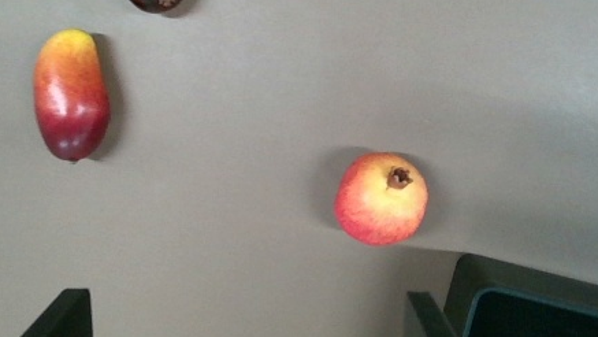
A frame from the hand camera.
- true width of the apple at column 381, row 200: 70 mm
